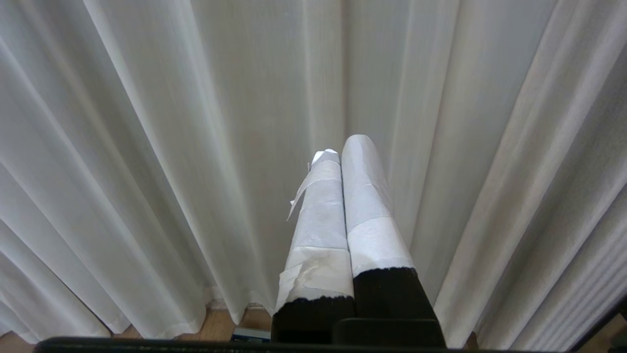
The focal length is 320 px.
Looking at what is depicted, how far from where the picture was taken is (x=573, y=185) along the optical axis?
63.9 cm

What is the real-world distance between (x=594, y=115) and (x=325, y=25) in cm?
48.9

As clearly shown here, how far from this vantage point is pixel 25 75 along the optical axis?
557mm

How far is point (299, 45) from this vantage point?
55.3 centimetres

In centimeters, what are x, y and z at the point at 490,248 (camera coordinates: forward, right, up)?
(75.7, 42.2, -17.3)

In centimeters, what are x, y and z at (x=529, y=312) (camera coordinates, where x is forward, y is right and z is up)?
(82.5, 56.5, -35.8)

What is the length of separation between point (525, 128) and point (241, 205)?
62.8cm

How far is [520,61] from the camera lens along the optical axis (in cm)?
54.3

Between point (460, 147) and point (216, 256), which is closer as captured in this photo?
point (460, 147)

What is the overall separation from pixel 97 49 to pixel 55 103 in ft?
0.44

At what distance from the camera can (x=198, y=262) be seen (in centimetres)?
105.7

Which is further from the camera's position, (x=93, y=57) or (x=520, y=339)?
(x=520, y=339)

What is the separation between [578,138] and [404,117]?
0.997ft

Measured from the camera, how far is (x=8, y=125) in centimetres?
62.6

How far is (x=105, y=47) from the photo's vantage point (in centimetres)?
58.3

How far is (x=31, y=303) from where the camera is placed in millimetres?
952

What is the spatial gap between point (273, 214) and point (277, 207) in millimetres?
26

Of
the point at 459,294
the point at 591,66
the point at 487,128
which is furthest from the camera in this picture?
the point at 459,294

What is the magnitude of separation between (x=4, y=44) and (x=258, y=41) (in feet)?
1.39

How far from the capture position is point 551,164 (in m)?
0.58

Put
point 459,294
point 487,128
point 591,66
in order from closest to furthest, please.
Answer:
point 591,66
point 487,128
point 459,294

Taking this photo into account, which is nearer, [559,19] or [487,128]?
[559,19]

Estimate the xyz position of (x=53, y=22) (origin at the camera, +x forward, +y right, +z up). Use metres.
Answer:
(0.546, -0.462, 0.272)
